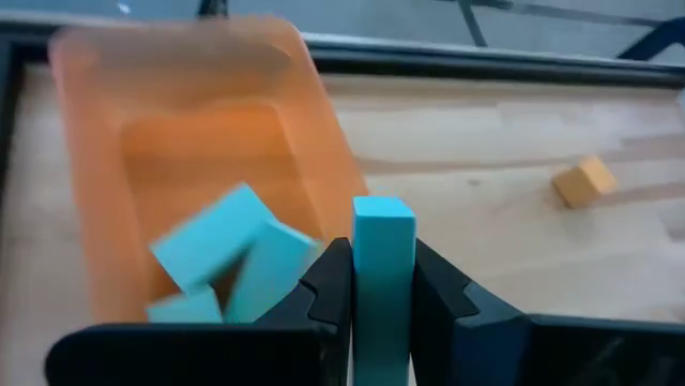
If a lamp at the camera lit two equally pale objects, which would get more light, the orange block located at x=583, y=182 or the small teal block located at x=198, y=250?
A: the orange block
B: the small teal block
B
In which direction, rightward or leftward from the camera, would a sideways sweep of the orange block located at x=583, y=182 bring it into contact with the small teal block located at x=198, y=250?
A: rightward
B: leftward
B
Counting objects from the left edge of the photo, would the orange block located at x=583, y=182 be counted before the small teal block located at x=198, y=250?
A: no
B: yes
A
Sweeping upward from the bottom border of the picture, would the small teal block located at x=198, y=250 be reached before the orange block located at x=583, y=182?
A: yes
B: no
A
